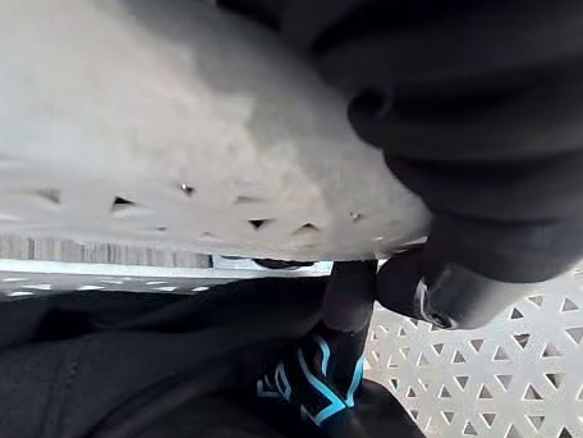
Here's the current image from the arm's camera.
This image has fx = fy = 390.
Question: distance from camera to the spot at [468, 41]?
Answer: 4.4 centimetres

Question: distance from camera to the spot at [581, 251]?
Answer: 6.0 centimetres

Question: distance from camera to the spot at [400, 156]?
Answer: 6.2 centimetres

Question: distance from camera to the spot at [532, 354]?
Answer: 13.9 centimetres

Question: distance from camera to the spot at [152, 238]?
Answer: 7.8 centimetres

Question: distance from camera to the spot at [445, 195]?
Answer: 6.1 centimetres

